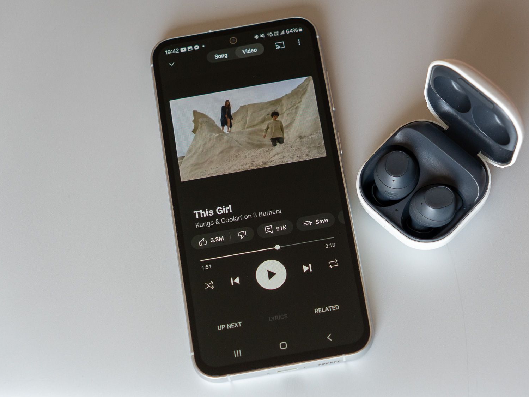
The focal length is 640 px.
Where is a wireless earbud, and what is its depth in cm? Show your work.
Position in the image: (433, 207)
Edges: (410, 220), (456, 193)
Size in pixels = √((456 − 410)² + (220 − 193)²) = 53 px
Physical size ≈ 2.1 cm
Distance from the camera = focal length × physical size / size in pixels = 640 × 2.1 / 53 = 25.4 cm
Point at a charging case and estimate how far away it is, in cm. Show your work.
Position in the image: (448, 150)
Edges: (395, 236), (491, 82)
Size in pixels = √((491 − 395)² + (236 − 82)²) = 181 px
Physical size ≈ 7.3 cm
Distance from the camera = focal length × physical size / size in pixels = 640 × 7.3 / 181 = 25.8 cm
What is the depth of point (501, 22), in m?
0.300
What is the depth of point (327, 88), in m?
0.287
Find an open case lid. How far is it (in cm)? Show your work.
Position in the image: (474, 112)
Edges: (431, 64), (515, 157)
Size in pixels = √((515 − 431)² + (157 − 64)²) = 125 px
Physical size ≈ 4.9 cm
Distance from the camera = focal length × physical size / size in pixels = 640 × 4.9 / 125 = 25.1 cm
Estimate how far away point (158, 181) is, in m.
0.287
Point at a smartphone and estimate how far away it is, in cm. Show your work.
Position in the image: (259, 201)
Edges: (230, 29), (284, 368)
Size in pixels = √((284 − 230)² + (368 − 29)²) = 343 px
Physical size ≈ 14.6 cm
Distance from the camera = focal length × physical size / size in pixels = 640 × 14.6 / 343 = 27.2 cm
